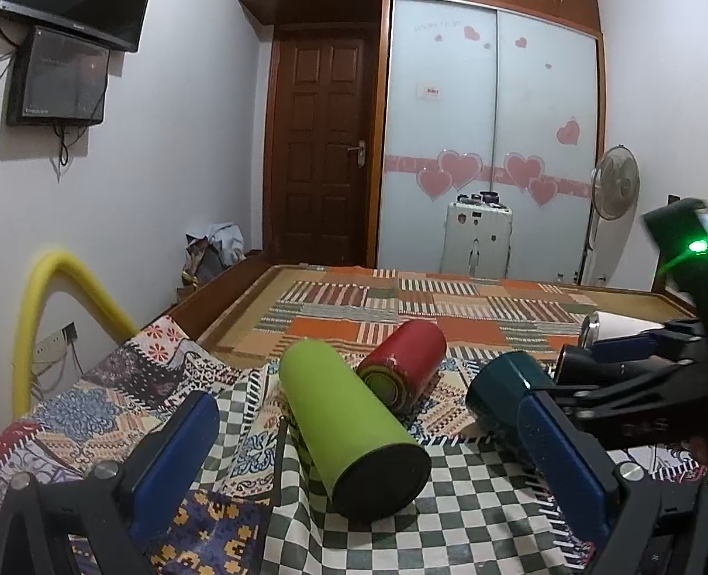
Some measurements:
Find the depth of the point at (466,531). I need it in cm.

18.0 cm

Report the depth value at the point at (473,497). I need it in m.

0.210 m

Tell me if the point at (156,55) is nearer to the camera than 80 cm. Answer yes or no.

No

